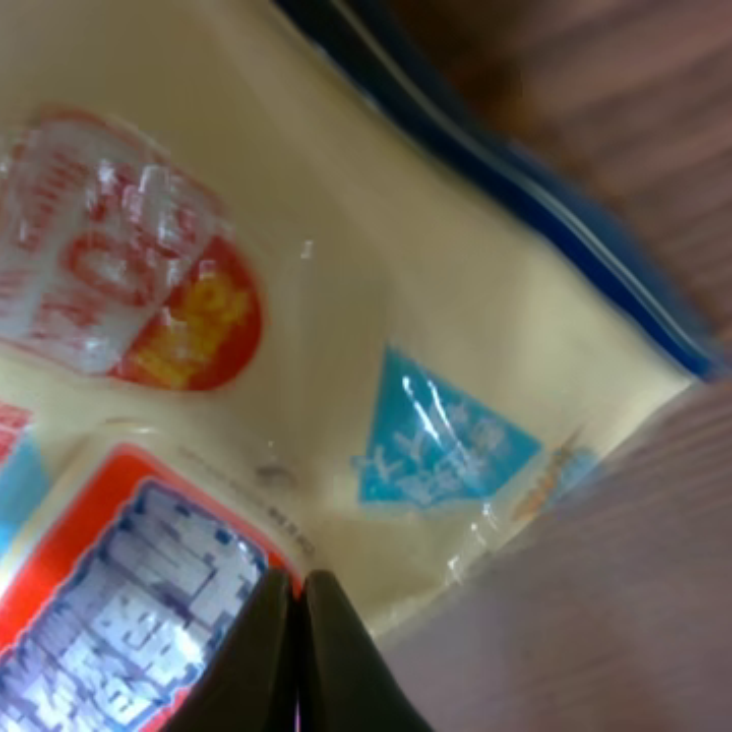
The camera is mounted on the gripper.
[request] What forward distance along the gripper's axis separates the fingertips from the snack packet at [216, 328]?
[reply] 3.9 centimetres
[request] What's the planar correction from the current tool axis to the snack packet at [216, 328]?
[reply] left 1.4 centimetres / up 2.7 centimetres
